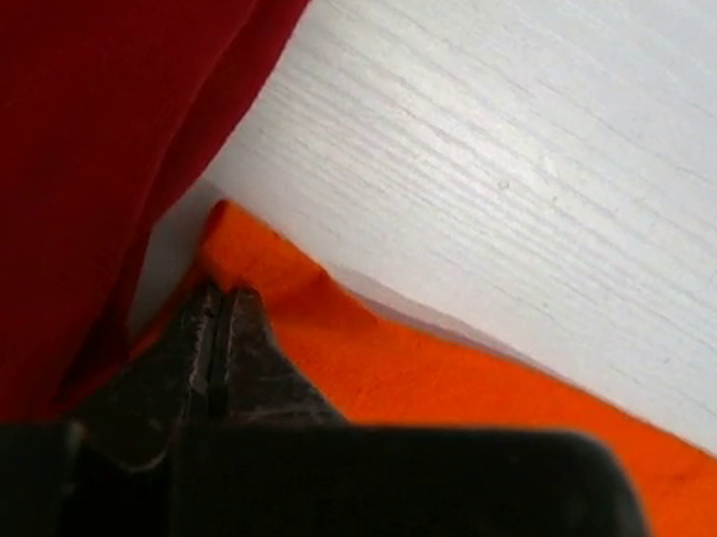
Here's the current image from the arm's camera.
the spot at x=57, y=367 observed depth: 11.6 centimetres.
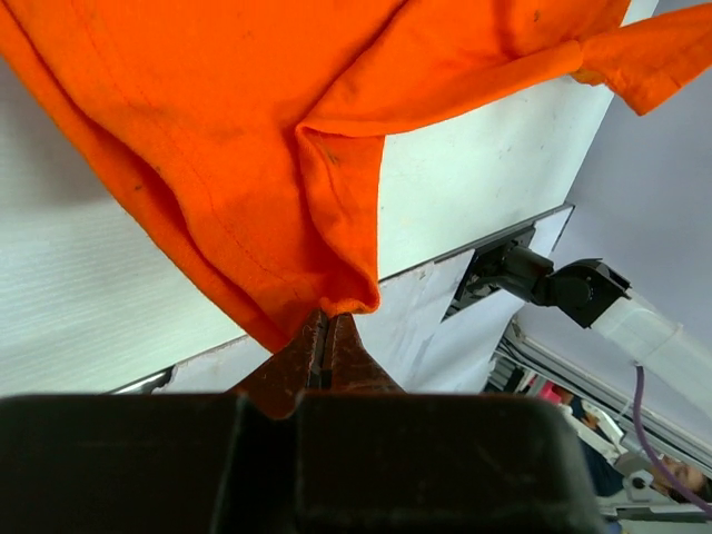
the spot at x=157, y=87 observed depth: 15.3 centimetres.
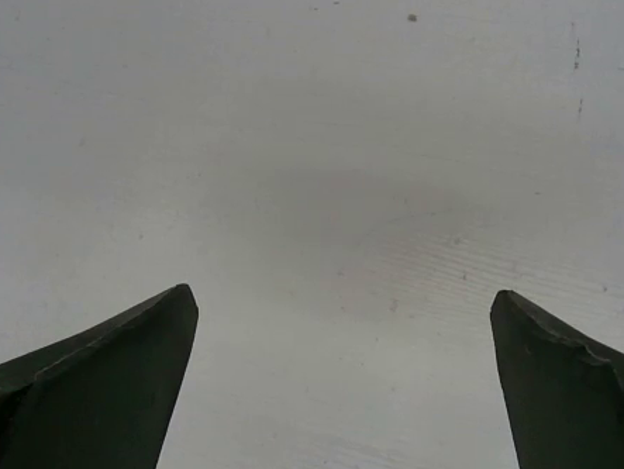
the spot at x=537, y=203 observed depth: 32.5 centimetres.
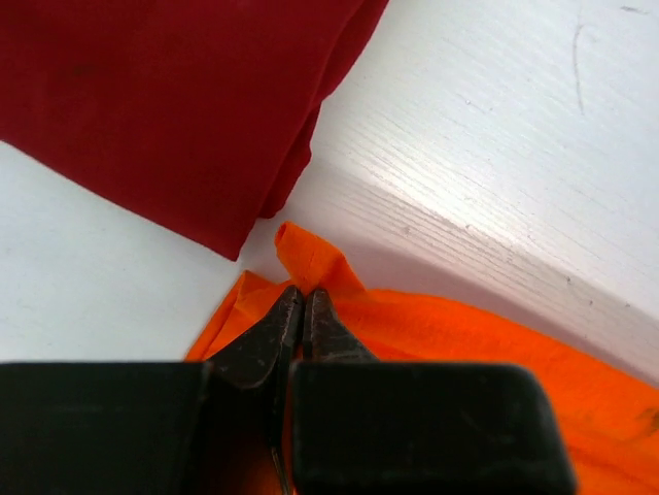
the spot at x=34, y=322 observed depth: 21.8 centimetres.
